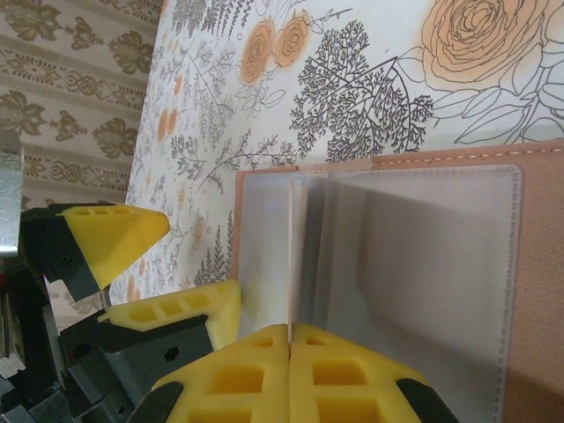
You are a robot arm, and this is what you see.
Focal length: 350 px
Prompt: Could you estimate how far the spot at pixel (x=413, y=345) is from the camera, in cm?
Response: 9.9

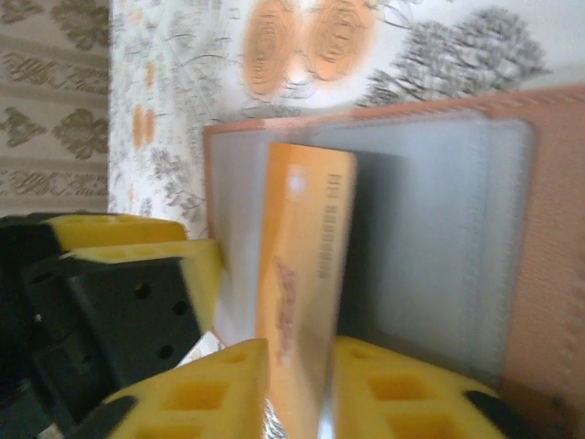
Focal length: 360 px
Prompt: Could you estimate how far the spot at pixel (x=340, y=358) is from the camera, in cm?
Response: 7.7

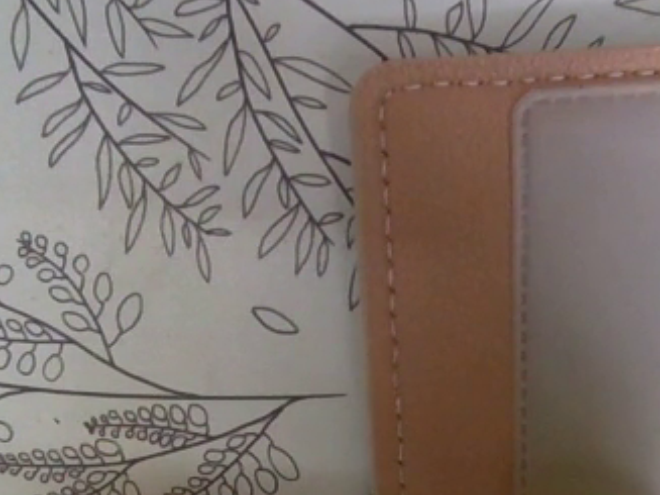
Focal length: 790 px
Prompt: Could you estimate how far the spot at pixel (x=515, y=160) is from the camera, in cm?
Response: 8.7

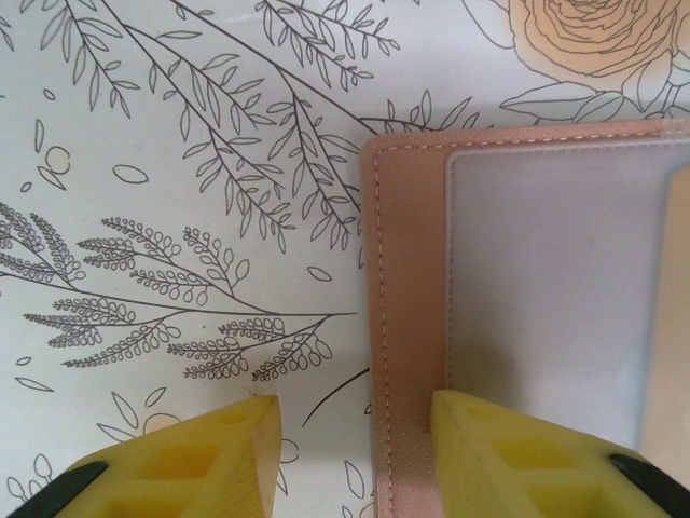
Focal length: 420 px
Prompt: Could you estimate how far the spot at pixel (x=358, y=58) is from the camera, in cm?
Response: 8.8

